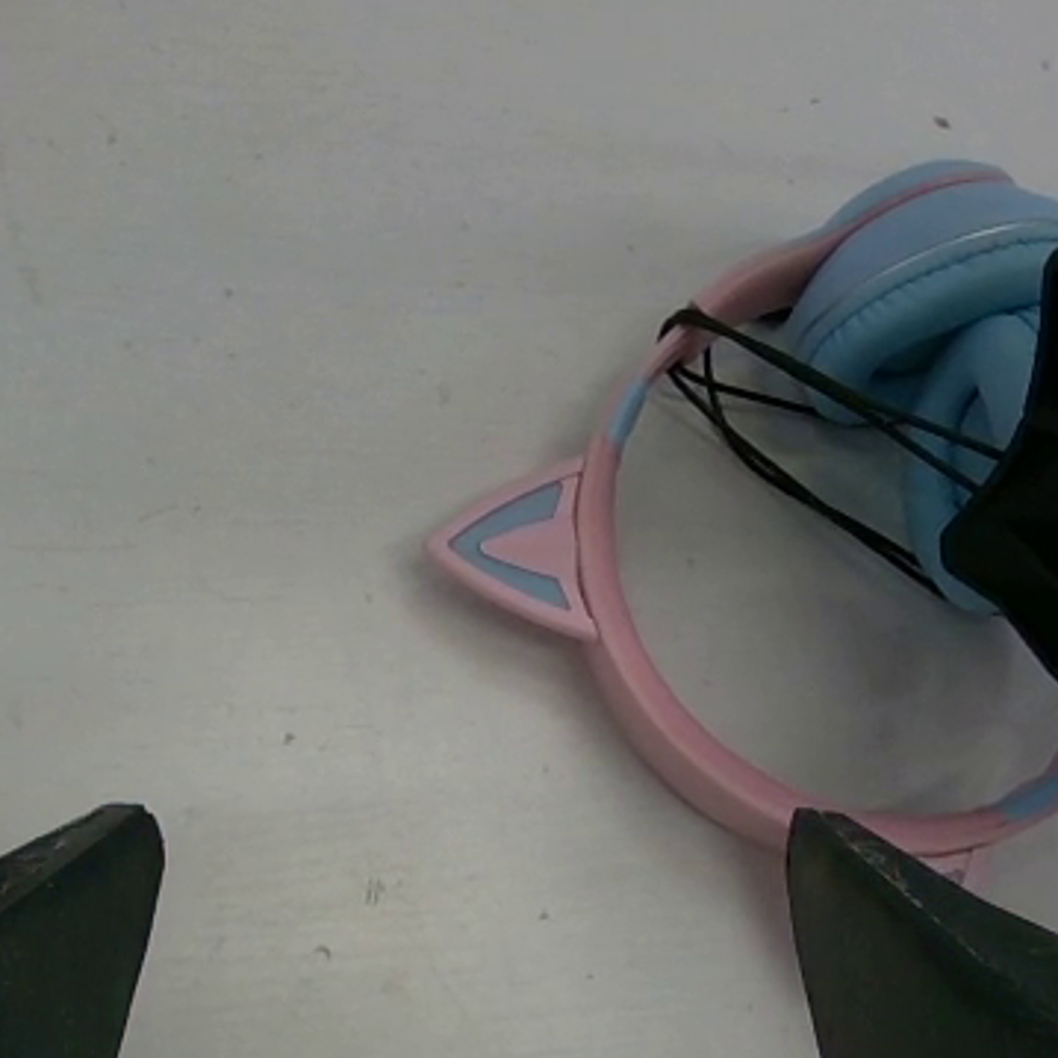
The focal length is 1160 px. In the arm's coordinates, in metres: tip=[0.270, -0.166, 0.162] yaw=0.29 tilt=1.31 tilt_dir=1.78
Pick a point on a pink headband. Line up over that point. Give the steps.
Pink headband: pixel (534, 546)
Where the gripper would land: (313, 1007)
Gap right in the image ≈ 0.049 m
Gap up in the image ≈ 0.121 m
Image right, in the arm's axes = (cos(yaw), sin(yaw)) = (cos(0.29), sin(0.29)) = (0.958, 0.286)
Image up, in the arm's axes = (-sin(yaw), cos(yaw)) = (-0.286, 0.958)
Move = gap right · image right + gap up · image up = 0.049 · (0.958, 0.286) + 0.121 · (-0.286, 0.958) = (0.012, 0.130) m
Target = tip + move = (0.270, -0.166) + (0.012, 0.130) = (0.282, -0.036) m
Distance to move = √(0.012² + 0.130²) = 0.131 m
Lined up before moving (within 0.02 m)? 0.131 ≥ 0.02, so no
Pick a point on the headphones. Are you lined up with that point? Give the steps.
Headphones: pixel (915, 296)
Where the gripper would land: (313, 1007)
Gap right in the image ≈ 0.144 m
Gap up in the image ≈ 0.189 m
Image right, in the arm's axes = (cos(yaw), sin(yaw)) = (cos(0.29), sin(0.29)) = (0.958, 0.286)
Image up, in the arm's axes = (-sin(yaw), cos(yaw)) = (-0.286, 0.958)
Move = gap right · image right + gap up · image up = 0.144 · (0.958, 0.286) + 0.189 · (-0.286, 0.958) = (0.084, 0.222) m
Target = tip + move = (0.270, -0.166) + (0.084, 0.222) = (0.354, 0.056) m
Distance to move = √(0.084² + 0.222²) = 0.237 m
Lined up (within 0.02 m)? 0.237 ≥ 0.02, so no
